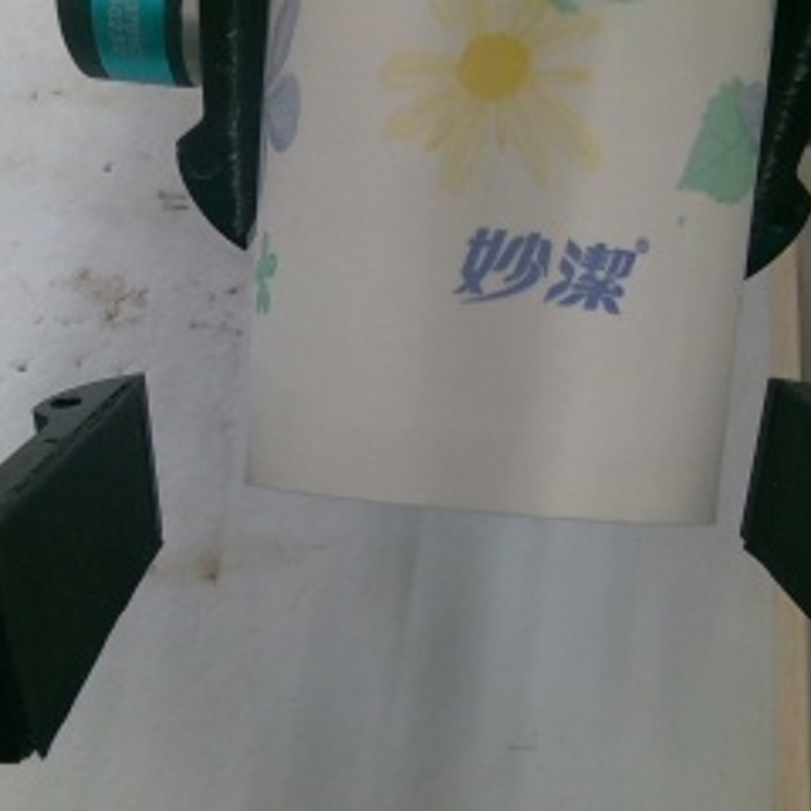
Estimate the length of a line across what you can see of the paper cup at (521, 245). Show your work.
Physical size: about 5.1 cm
Opposite edges: (257, 222), (745, 266)
Apparent size = sqrt((745 - 257)^2 + (266 - 222)^2) = 490 px
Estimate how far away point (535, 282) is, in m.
0.067
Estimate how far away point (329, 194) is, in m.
0.072
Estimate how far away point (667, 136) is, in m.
0.067
